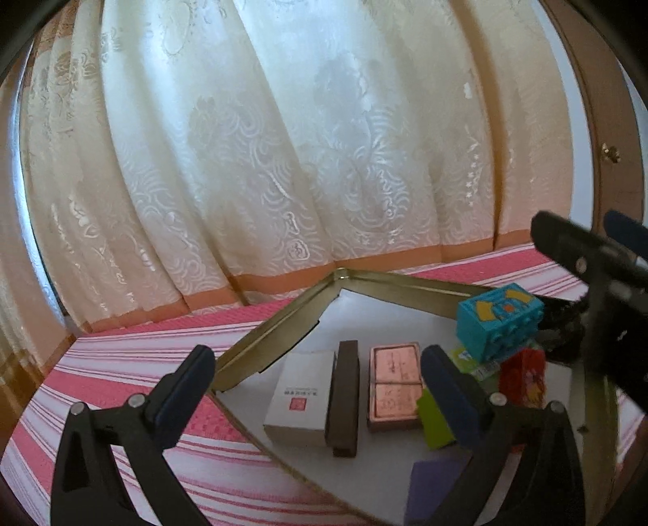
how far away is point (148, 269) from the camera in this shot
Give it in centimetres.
~32.0 cm.
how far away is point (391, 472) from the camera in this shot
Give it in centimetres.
~11.3 cm.
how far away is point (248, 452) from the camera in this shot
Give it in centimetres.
~15.0 cm.
